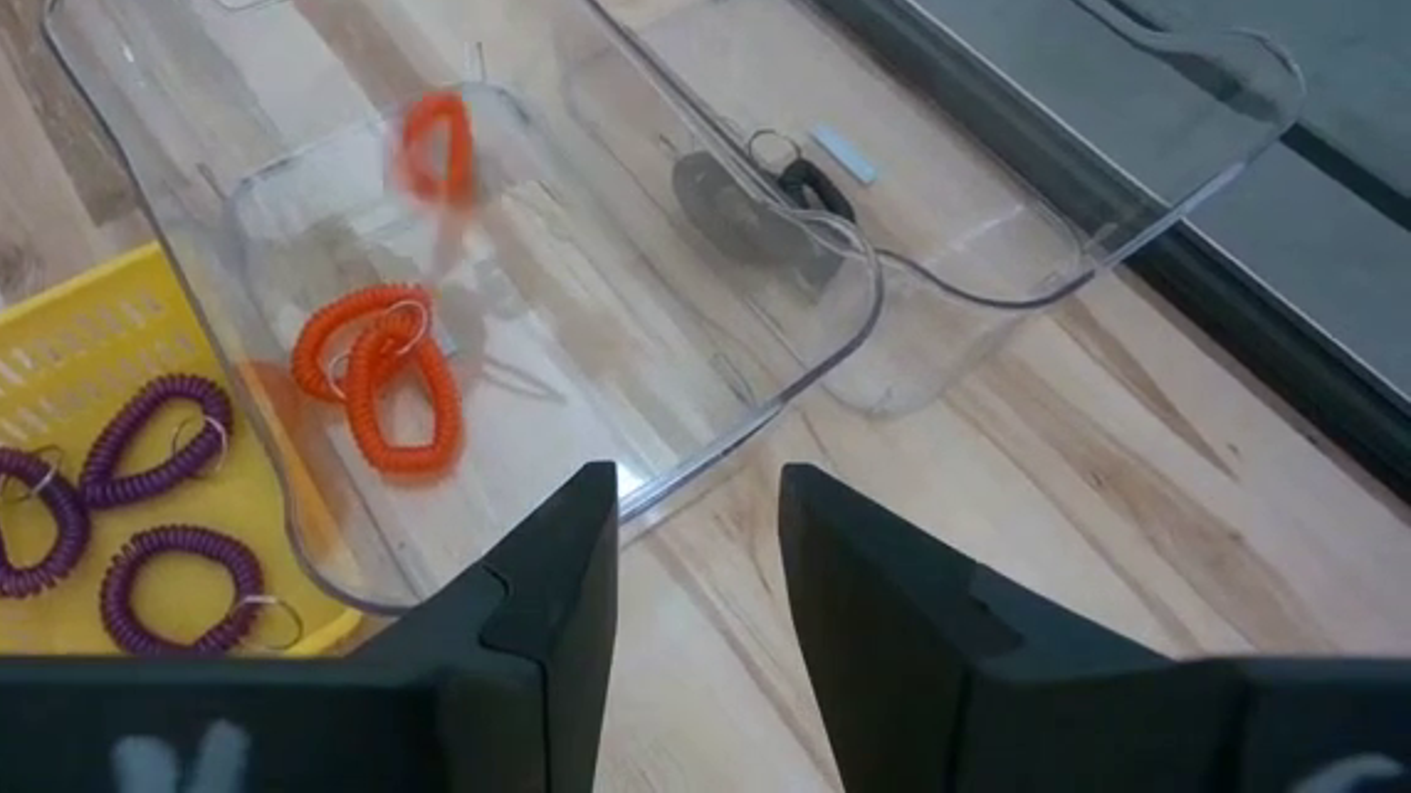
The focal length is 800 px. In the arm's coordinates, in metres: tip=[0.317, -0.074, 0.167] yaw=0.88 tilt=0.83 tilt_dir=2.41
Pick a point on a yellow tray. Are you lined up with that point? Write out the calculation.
Yellow tray: at (18, 384)
Going straight down, the gripper lands at: (634, 655)
Error right in the image ≈ -0.214 m
Error up in the image ≈ 0.084 m
Image right, in the arm's axes = (cos(yaw), sin(yaw)) = (cos(0.88), sin(0.88)) = (0.637, 0.771)
Image up, in the arm's axes = (-sin(yaw), cos(yaw)) = (-0.771, 0.637)
Move = error right * image right + error up * image up = -0.214 * (0.637, 0.771) + 0.084 * (-0.771, 0.637) = (-0.201, -0.111) m
New position = tip + move = (0.317, -0.074) + (-0.201, -0.111) = (0.116, -0.185) m
Length of the move = sqrt((-0.201)^2 + (-0.111)^2) = 0.230 m
Lined up (within 0.02 m)? 0.230 >= 0.02, so no
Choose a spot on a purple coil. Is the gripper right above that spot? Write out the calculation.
Purple coil: at (179, 537)
Going straight down, the gripper lands at: (634, 655)
Error right in the image ≈ -0.157 m
Error up in the image ≈ 0.036 m
Image right, in the arm's axes = (cos(yaw), sin(yaw)) = (cos(0.88), sin(0.88)) = (0.637, 0.771)
Image up, in the arm's axes = (-sin(yaw), cos(yaw)) = (-0.771, 0.637)
Move = error right * image right + error up * image up = -0.157 * (0.637, 0.771) + 0.036 * (-0.771, 0.637) = (-0.128, -0.098) m
New position = tip + move = (0.317, -0.074) + (-0.128, -0.098) = (0.189, -0.172) m
Length of the move = sqrt((-0.128)^2 + (-0.098)^2) = 0.161 m
Lined up (within 0.02 m)? 0.161 >= 0.02, so no
